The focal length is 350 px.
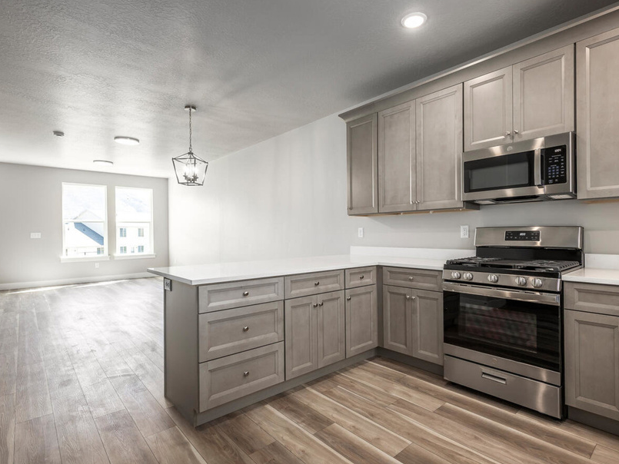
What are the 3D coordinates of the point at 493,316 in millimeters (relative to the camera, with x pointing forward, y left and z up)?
(2367, -1262, -581)

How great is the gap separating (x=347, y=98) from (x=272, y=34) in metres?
1.40

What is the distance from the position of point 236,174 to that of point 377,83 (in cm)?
355

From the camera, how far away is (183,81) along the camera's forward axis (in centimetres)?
351

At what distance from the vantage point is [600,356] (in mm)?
1940

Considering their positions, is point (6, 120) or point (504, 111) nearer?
point (504, 111)

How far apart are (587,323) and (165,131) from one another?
530 centimetres

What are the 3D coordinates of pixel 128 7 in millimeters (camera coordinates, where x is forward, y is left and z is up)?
(2369, 1172, 1461)

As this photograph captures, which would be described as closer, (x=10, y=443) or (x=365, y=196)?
(x=10, y=443)

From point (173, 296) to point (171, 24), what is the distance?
6.25 feet

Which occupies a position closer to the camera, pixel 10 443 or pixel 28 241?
pixel 10 443

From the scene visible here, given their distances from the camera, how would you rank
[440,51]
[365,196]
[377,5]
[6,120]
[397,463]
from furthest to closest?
[6,120], [365,196], [440,51], [377,5], [397,463]

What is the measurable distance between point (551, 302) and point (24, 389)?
148 inches

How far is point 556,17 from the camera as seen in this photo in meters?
2.40

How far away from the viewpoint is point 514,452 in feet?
5.96

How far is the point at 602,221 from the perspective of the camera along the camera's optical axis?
2329 millimetres

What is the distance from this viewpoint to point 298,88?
11.9ft

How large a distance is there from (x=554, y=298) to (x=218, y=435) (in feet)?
7.08

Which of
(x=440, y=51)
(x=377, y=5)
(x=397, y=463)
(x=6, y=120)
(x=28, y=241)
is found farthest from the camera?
(x=28, y=241)

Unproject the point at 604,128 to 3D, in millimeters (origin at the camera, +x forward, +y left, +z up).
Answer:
(2074, -1800, 631)

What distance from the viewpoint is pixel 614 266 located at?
227 cm

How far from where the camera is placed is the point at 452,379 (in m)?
2.59

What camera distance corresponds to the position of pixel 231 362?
2.30 meters
